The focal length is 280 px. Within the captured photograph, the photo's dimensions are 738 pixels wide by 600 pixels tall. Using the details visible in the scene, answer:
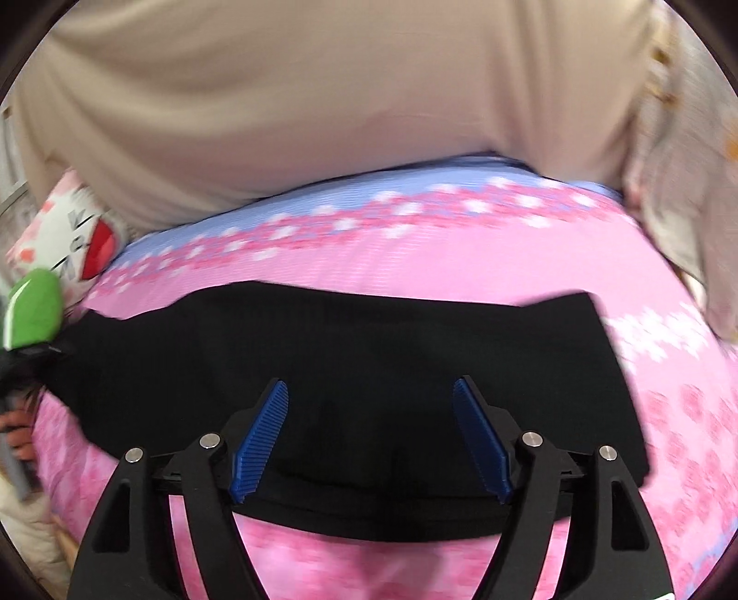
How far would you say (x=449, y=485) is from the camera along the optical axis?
15.8 cm

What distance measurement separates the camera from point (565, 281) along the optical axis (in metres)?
0.272

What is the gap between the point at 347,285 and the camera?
329 millimetres

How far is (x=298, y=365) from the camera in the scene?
244 millimetres

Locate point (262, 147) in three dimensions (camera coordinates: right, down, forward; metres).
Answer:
(-0.174, -0.265, 0.384)

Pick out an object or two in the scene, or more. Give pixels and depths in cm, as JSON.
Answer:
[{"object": "black pants", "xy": [369, 369], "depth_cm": 22.9}, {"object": "pink bed", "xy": [415, 259], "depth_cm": 33.5}]

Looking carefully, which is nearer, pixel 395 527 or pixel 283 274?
pixel 395 527

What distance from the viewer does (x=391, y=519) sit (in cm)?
15.0

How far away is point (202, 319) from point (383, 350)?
0.222 meters

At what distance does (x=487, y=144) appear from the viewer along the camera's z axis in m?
0.369

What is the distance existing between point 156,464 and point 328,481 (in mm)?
137

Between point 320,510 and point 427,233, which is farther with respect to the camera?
point 427,233

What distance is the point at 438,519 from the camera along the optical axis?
0.476 ft

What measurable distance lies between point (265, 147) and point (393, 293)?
1.059ft

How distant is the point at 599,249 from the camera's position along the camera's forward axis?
29.4cm

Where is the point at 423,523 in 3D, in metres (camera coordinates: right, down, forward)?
(0.035, 0.137, 0.145)

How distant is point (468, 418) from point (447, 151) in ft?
1.392

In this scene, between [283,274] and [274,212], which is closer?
[283,274]
